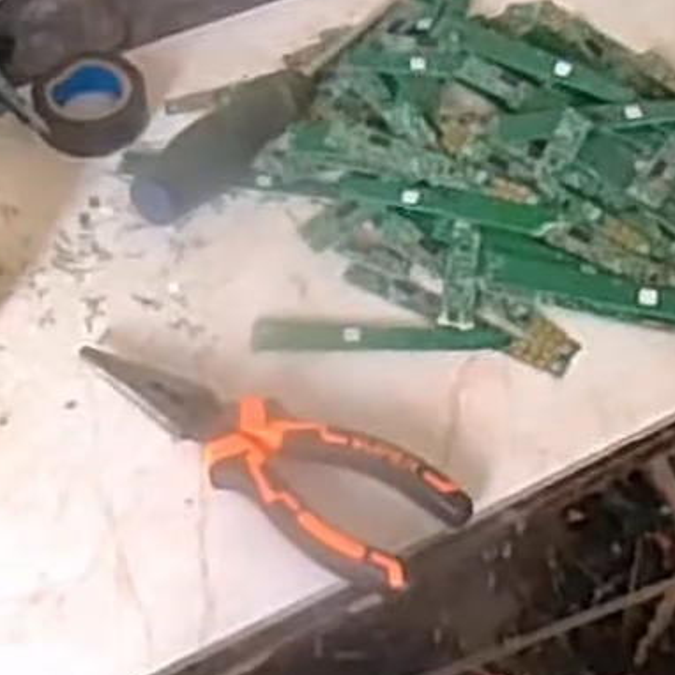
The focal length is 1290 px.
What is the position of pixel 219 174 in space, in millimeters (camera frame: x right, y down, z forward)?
(-52, -72, 559)

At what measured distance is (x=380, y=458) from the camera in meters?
0.468

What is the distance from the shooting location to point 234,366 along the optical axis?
507 mm

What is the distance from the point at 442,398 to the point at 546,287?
0.233ft

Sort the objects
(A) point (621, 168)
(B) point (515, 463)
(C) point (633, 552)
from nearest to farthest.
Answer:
(B) point (515, 463)
(A) point (621, 168)
(C) point (633, 552)

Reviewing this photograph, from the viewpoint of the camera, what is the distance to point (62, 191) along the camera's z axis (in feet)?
1.850

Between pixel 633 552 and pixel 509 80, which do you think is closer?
pixel 509 80

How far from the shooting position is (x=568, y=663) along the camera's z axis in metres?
0.901

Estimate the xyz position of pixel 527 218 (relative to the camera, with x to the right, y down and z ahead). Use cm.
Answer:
(8.0, -5.1, 54.8)

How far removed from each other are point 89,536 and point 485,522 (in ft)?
0.484

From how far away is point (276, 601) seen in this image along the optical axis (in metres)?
0.450

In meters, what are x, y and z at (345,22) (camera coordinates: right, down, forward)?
(0.004, -0.155, 0.627)

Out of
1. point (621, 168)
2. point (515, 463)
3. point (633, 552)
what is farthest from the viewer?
point (633, 552)

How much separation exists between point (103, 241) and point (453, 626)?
1.604 feet

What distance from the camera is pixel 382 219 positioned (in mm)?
549

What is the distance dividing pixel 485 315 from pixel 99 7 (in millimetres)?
270

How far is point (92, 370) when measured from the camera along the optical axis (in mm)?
493

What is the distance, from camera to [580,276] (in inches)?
21.24

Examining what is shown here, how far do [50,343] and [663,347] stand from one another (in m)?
0.247

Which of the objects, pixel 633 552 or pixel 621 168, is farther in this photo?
pixel 633 552

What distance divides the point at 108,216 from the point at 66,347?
6.9cm

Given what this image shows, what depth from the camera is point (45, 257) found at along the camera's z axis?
53.6 cm
